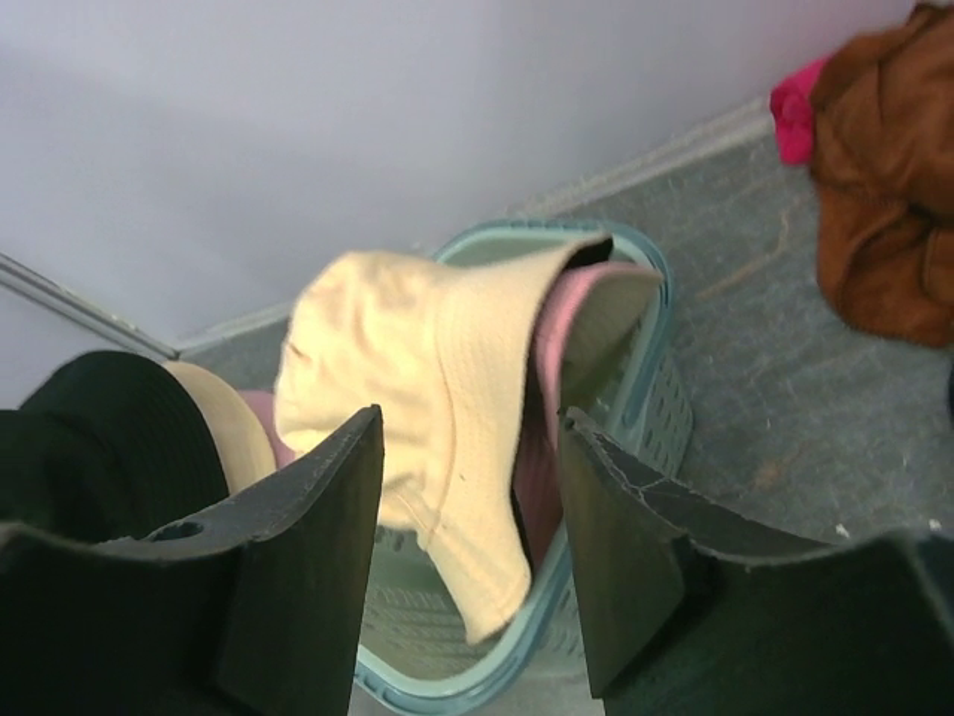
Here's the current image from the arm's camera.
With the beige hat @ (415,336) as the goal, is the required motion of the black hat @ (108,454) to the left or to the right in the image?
Right
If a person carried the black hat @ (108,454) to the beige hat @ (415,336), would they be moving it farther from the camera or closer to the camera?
Closer
